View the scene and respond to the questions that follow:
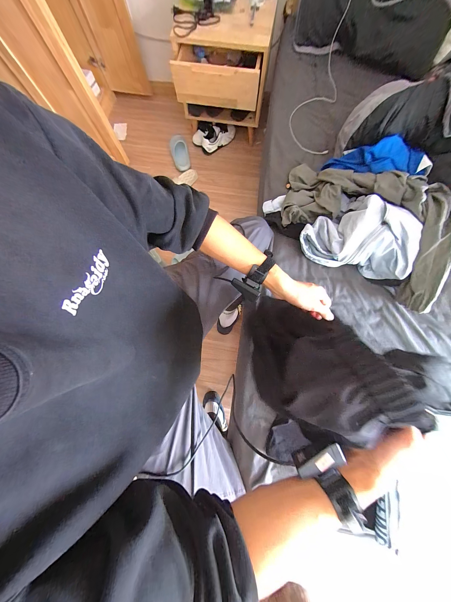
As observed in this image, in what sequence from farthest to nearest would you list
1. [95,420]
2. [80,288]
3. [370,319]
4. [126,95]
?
[126,95] > [370,319] > [95,420] > [80,288]

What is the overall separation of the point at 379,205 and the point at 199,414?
72.7 centimetres

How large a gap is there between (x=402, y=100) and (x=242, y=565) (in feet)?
3.316

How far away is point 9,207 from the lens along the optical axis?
0.536 ft

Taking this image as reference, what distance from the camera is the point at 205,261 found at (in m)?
0.571

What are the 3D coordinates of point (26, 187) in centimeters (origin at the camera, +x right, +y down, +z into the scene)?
(-16.8, -9.5, 17.2)

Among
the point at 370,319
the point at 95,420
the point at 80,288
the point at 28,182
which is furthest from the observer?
the point at 370,319

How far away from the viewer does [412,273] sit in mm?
556

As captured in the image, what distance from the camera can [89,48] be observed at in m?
1.341

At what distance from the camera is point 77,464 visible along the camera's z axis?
0.223m

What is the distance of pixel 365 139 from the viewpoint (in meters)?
0.631

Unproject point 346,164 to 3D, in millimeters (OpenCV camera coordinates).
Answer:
(397, -449, 667)

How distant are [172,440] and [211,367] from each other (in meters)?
0.570

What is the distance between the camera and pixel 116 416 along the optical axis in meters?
0.295

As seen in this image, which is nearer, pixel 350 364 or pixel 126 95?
pixel 350 364

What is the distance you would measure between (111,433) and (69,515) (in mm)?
92

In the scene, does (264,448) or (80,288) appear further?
(264,448)

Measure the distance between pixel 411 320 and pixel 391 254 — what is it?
240mm

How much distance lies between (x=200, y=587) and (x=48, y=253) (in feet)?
1.225

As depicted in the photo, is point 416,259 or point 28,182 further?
point 416,259

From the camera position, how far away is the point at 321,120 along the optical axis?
2.828 ft

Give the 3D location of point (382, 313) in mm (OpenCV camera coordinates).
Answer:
(497, 38, 643)

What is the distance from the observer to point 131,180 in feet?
0.910
